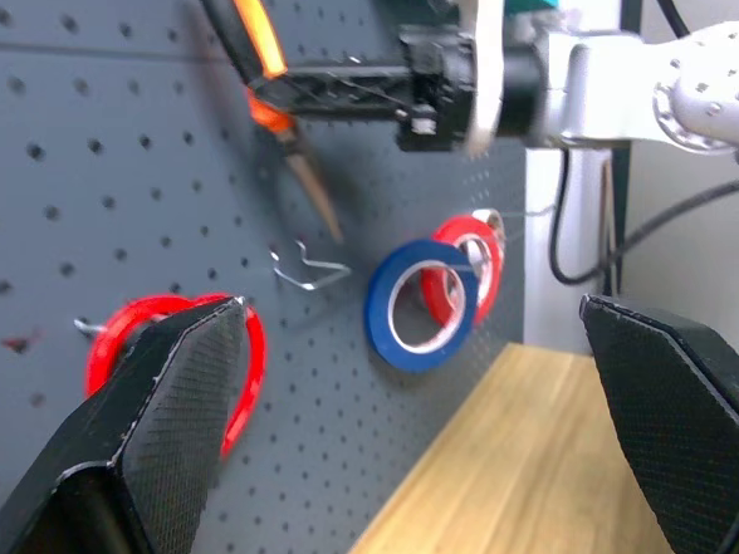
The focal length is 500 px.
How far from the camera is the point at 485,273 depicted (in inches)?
21.17

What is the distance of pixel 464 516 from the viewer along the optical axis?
1.442 feet

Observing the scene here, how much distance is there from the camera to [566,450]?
0.513 meters

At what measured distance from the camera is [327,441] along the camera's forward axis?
1.222ft

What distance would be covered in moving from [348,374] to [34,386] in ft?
0.727

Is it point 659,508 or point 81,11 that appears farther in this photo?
point 81,11

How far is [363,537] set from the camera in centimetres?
42.6

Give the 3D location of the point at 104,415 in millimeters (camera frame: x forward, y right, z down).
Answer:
(64, -35, 18)

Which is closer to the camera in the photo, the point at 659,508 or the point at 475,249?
the point at 659,508

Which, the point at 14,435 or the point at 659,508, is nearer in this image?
the point at 659,508

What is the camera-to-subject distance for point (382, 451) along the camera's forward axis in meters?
0.444

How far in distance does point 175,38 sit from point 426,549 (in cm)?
40.9

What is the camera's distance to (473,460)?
0.508 m

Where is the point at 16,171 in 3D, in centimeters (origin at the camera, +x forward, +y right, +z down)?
(18.7, -13.5, -4.1)

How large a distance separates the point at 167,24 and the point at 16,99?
0.266ft

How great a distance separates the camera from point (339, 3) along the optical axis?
0.339 metres

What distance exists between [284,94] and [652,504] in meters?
0.218

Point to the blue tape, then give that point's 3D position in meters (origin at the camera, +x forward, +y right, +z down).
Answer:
(414, 305), at (0.447, 0.040, 0.026)
